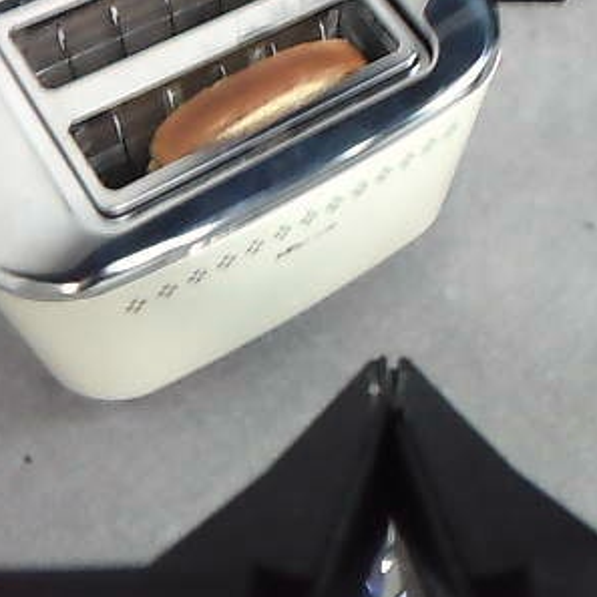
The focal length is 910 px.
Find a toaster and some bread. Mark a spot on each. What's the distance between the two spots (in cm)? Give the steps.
Toaster: at (33, 81), depth ≈ 36.7 cm
Bread: at (242, 103), depth ≈ 36.9 cm
Difference in the image plane ≈ 8.3 cm
Depth difference = 36.9 - 36.7 = 0.2 cm
Straight-line distance = √(difference in the image plane² + depth difference²) = √(8.3² + 0.2²) = 8.3 cm
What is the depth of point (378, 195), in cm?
42.7
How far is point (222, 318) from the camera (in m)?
0.44
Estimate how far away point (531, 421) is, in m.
0.52
